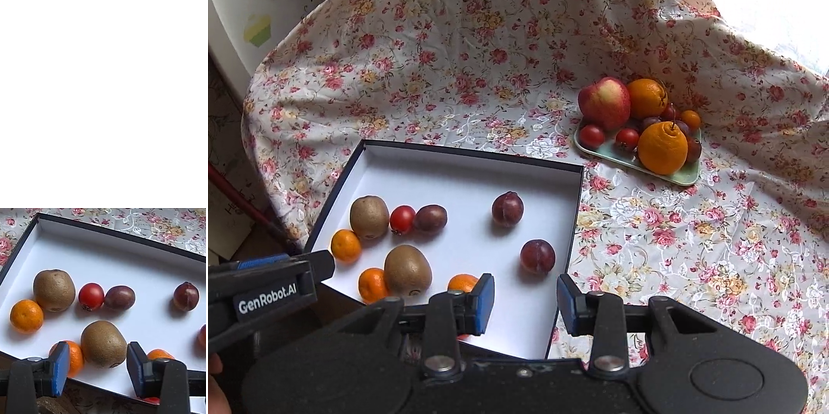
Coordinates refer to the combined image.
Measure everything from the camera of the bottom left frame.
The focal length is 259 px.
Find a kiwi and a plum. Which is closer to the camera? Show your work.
Kiwi: pixel (104, 344), depth ≈ 27.7 cm
Plum: pixel (119, 297), depth ≈ 32.1 cm
Depths: 27.7 < 32.1
Closer: kiwi
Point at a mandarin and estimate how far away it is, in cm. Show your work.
Pixel: (27, 315)
Edges: (15, 303), (37, 330)
Apparent span = √((37 − 15)² + (330 − 303)²) = 35 px
Actual span ≈ 4.2 cm
Distance = focal length × actual span ÷ apparent span = 259 × 4.2 ÷ 35 = 31.1 cm
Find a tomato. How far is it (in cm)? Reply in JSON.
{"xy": [91, 296], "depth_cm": 32.2}
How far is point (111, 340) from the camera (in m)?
0.280
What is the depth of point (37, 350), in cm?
31.1
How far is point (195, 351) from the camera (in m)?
0.313
